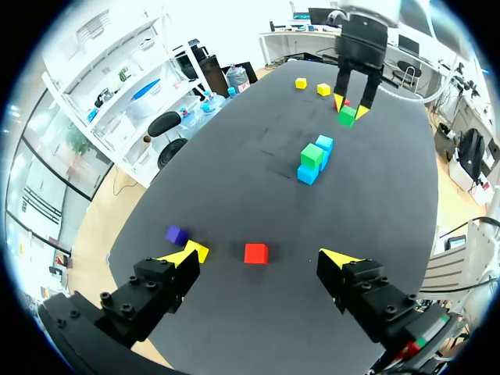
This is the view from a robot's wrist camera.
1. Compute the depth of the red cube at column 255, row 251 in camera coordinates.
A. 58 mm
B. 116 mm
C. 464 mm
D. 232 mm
D. 232 mm
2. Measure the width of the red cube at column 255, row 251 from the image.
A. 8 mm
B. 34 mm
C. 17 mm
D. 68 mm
B. 34 mm
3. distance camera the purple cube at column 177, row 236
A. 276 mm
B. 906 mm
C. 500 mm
A. 276 mm
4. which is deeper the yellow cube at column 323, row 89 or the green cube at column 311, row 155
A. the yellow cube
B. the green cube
A. the yellow cube
